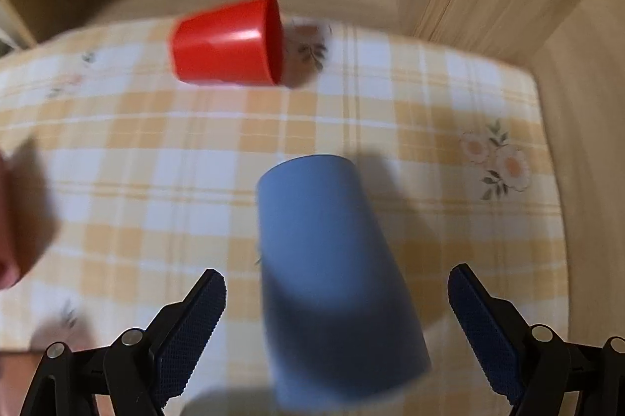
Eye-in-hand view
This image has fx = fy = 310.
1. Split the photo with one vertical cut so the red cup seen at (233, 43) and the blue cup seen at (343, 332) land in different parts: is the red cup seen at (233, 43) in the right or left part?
left
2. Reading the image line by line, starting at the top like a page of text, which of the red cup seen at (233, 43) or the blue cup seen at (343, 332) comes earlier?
the red cup
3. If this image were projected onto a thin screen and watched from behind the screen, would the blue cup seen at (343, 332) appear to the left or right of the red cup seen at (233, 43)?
left
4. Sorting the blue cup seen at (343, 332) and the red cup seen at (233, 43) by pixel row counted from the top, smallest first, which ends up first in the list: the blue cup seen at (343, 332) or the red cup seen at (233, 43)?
the red cup
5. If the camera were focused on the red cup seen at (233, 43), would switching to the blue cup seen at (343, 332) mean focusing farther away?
no
